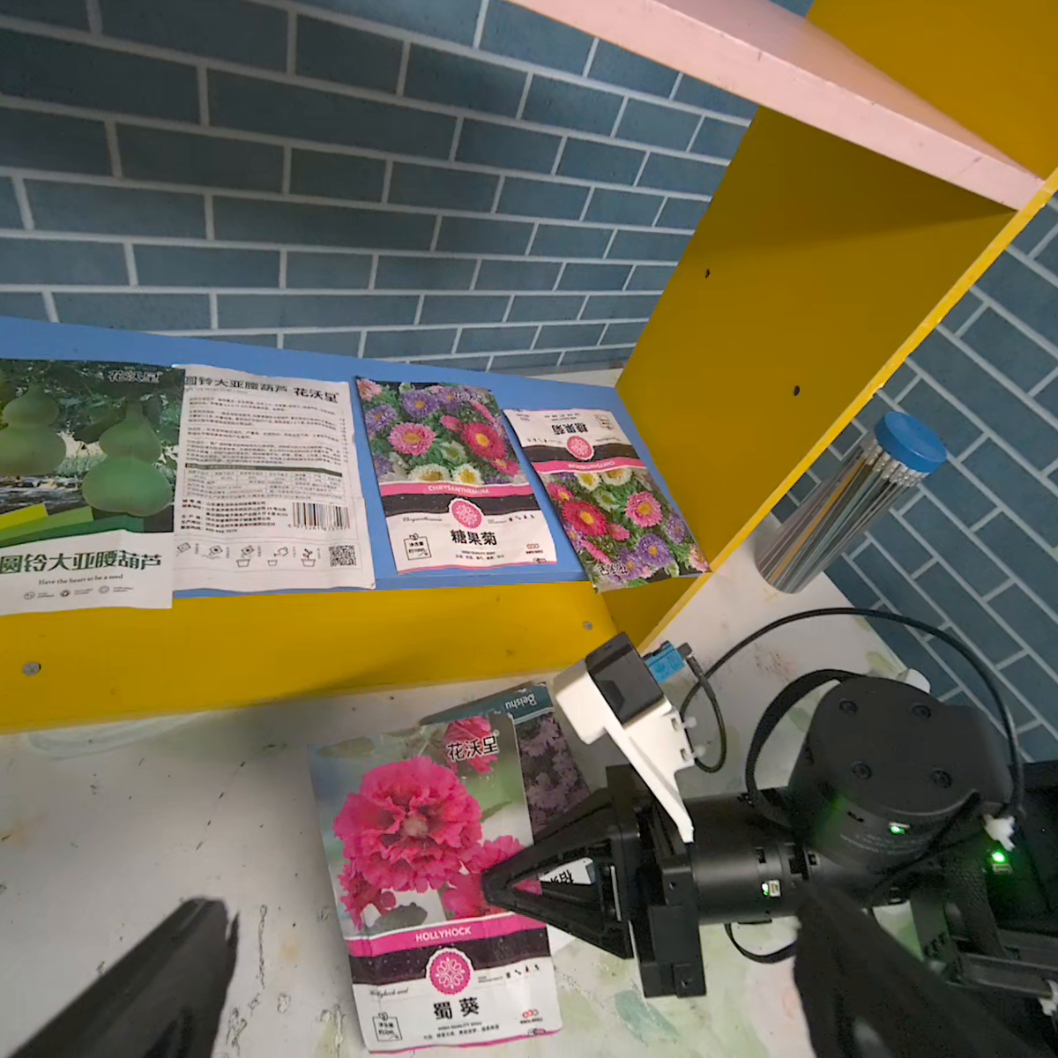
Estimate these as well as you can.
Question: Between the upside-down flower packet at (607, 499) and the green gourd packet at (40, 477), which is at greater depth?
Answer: upside-down flower packet

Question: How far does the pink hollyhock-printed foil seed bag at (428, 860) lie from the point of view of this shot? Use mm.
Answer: 321

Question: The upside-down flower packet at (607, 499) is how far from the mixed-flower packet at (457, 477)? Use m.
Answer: 0.123

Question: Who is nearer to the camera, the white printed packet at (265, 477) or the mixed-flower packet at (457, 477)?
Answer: white printed packet

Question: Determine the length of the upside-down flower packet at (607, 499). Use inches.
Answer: 6.6

